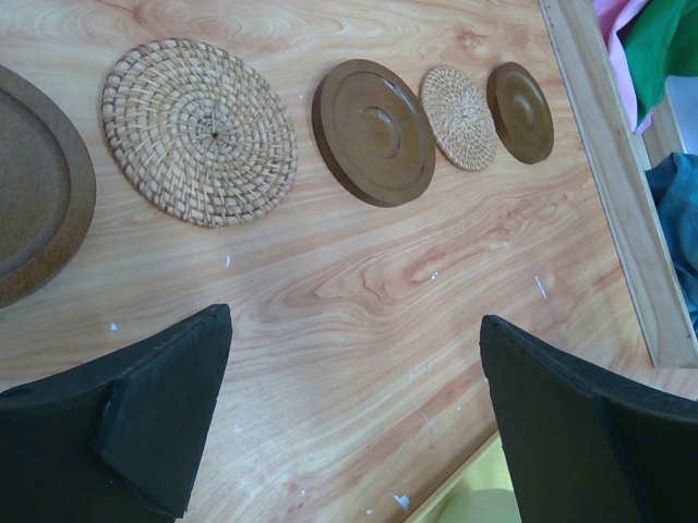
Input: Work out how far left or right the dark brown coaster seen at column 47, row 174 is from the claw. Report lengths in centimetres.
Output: Left: 13.3 centimetres
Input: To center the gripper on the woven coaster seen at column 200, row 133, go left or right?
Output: Left
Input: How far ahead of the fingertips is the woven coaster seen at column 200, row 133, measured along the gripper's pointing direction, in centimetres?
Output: 11.9 centimetres
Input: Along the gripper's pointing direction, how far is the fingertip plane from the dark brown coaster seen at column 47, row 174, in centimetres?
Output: 6.1 centimetres
